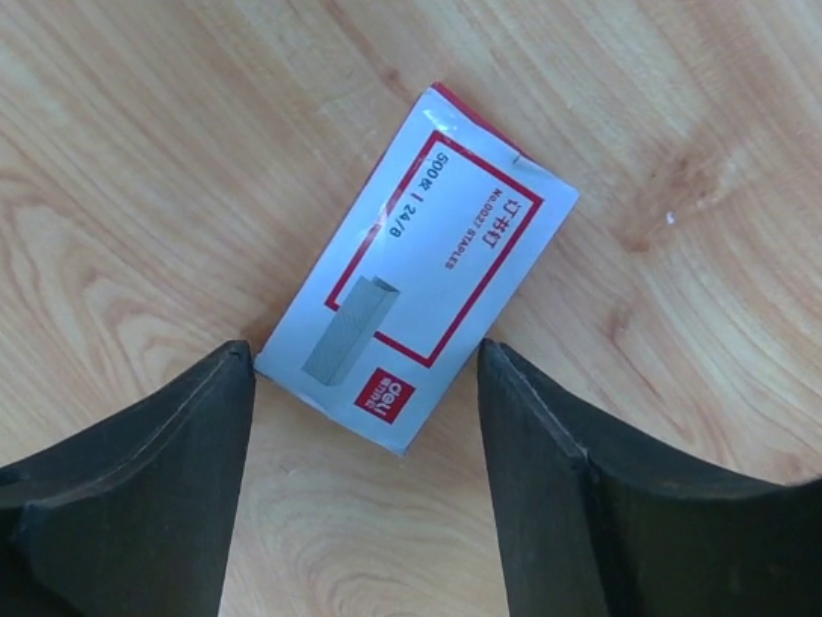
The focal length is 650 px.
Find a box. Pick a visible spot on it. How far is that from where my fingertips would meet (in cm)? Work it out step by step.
Where the fingertips would meet: at (339, 358), depth ≈ 14.9 cm
Box: at (458, 210), depth ≈ 13.4 cm
Ahead = object depth − fingertip depth = 13.4 − 14.9 = -1.5 cm
Right of the fingertips ≈ 2.5 cm
Down from the fingertips ≈ -3.2 cm
Distance = √(ahead² + right² + down²) = √((-1.5)² + 2.5² + (-3.2)²) = 4.3 cm
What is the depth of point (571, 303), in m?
0.151
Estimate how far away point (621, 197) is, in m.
0.145
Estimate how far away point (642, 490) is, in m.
0.061
